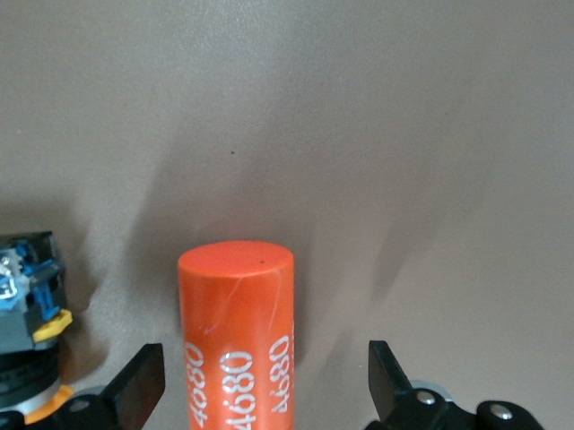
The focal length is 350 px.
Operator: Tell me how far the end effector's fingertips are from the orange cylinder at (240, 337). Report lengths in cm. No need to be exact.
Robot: Something like 5 centimetres.
